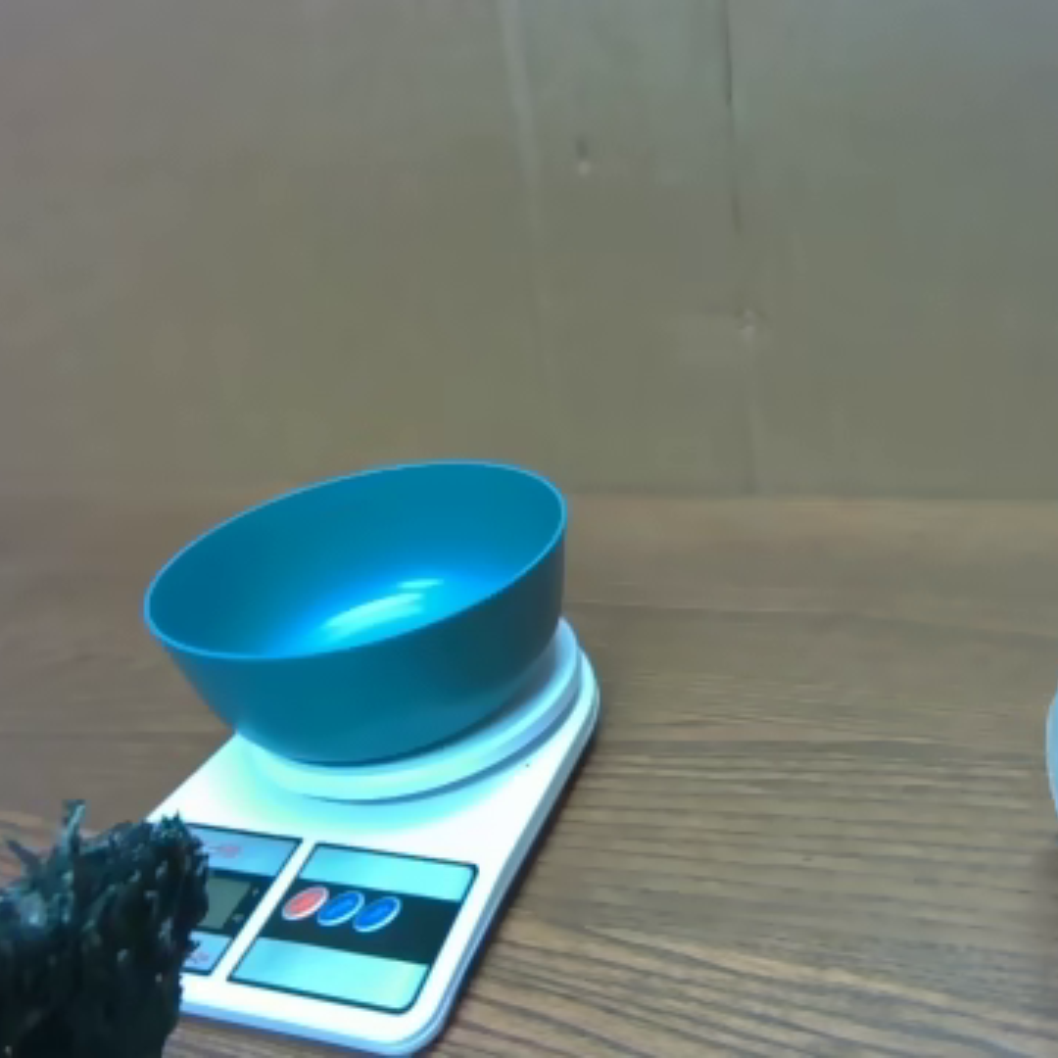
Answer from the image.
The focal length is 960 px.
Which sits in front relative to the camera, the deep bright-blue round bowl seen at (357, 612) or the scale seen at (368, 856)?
scale
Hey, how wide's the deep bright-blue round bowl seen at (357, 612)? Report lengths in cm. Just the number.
13.9
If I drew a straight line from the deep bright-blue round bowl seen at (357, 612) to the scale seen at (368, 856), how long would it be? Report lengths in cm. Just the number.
14.4
